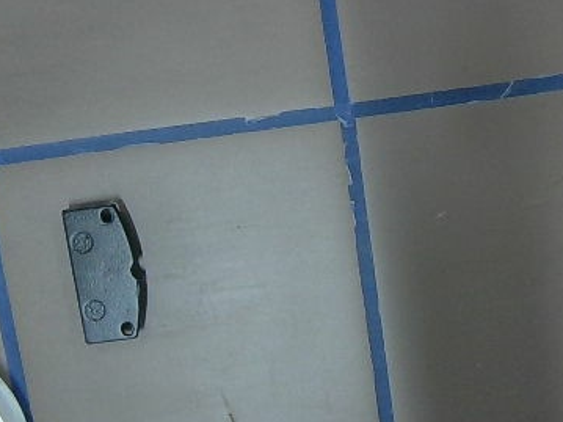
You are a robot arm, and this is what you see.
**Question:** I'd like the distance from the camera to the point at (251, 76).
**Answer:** 18.1 inches

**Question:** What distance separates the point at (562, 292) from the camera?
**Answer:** 18.1 inches

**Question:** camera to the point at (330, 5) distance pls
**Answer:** 17.6 inches

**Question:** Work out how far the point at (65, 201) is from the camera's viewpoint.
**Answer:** 19.2 inches

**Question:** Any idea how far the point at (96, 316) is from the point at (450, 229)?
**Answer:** 9.3 inches

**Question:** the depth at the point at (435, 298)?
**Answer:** 18.5 inches

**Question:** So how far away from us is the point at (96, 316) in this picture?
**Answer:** 19.2 inches

